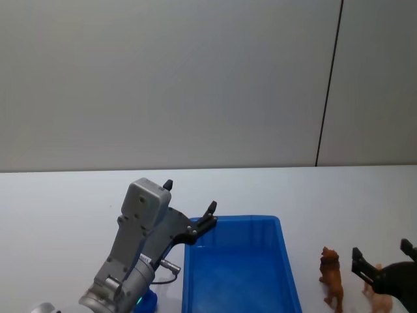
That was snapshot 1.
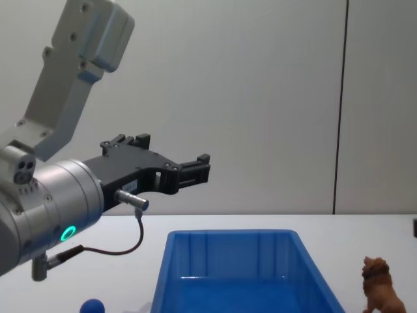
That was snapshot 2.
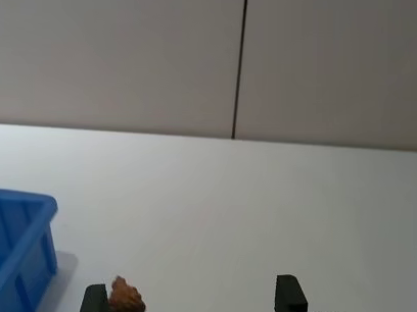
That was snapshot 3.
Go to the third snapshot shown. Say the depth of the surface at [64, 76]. Around 560 mm
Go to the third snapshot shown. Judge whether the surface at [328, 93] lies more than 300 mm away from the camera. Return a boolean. True
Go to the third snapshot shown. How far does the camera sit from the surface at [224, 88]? Around 552 mm
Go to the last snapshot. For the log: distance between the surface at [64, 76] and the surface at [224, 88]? Around 224 mm
